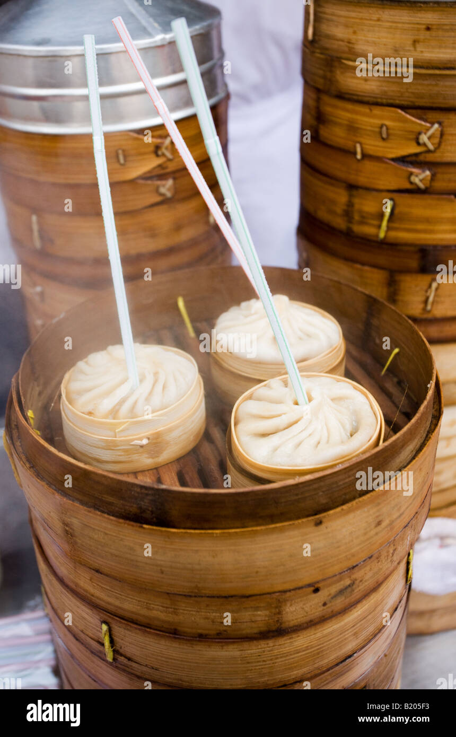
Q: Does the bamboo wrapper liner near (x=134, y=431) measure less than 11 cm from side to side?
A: Yes.
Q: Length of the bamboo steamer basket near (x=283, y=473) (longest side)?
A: 8.6 cm.
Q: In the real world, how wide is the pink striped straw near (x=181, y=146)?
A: 0.5 cm.
